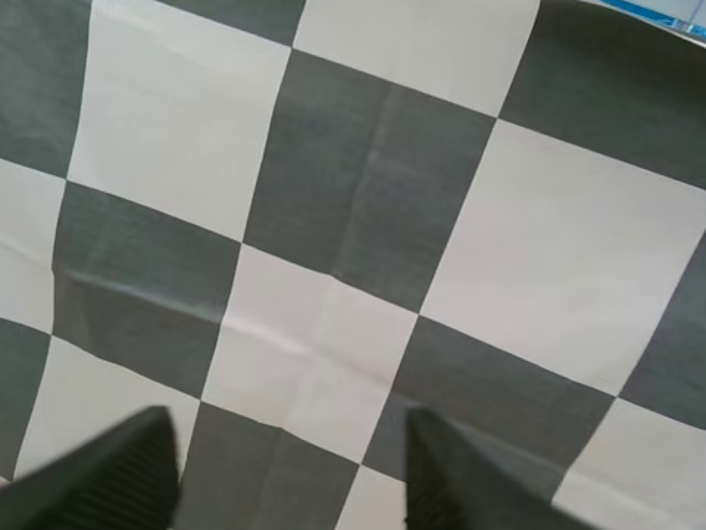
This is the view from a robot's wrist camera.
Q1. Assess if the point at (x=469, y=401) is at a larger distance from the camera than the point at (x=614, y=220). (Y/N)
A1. Y.

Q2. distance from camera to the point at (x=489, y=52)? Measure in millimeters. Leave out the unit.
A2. 390

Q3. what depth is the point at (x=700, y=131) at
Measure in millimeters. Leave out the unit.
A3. 371

